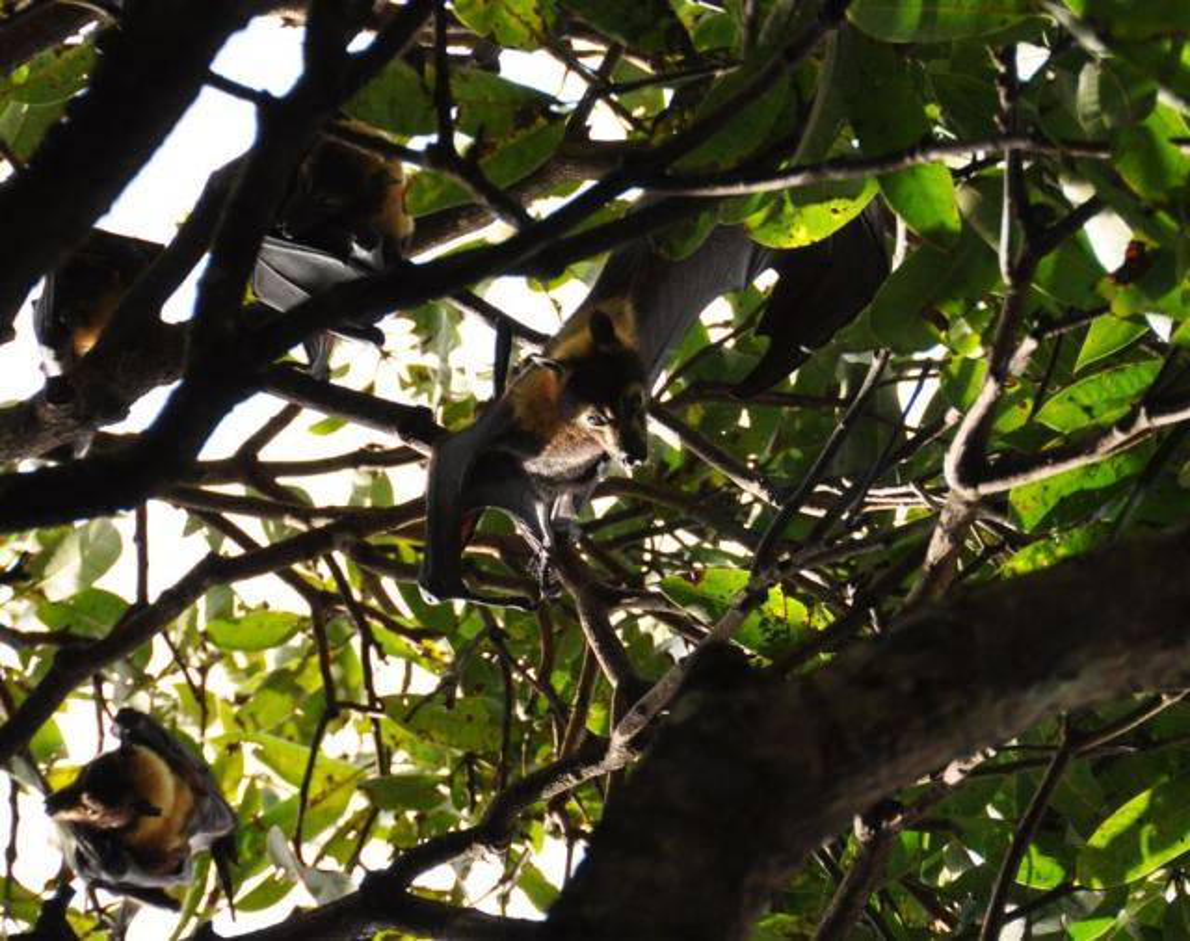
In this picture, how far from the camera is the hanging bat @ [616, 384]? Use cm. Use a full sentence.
The hanging bat @ [616, 384] appears at a camera distance of 117.5 centimeters.
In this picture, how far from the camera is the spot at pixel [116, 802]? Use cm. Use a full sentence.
The spot at pixel [116, 802] appears at a camera distance of 136.2 centimeters.
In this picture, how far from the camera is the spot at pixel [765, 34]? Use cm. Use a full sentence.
The spot at pixel [765, 34] appears at a camera distance of 90.5 centimeters.
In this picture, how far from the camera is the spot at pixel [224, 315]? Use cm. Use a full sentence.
The spot at pixel [224, 315] appears at a camera distance of 83.9 centimeters.
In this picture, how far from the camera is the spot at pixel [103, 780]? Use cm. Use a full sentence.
The spot at pixel [103, 780] appears at a camera distance of 136.2 centimeters.
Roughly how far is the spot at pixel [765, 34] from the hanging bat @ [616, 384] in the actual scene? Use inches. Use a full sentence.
The vector from the spot at pixel [765, 34] to the hanging bat @ [616, 384] has a length of 12.0 inches.
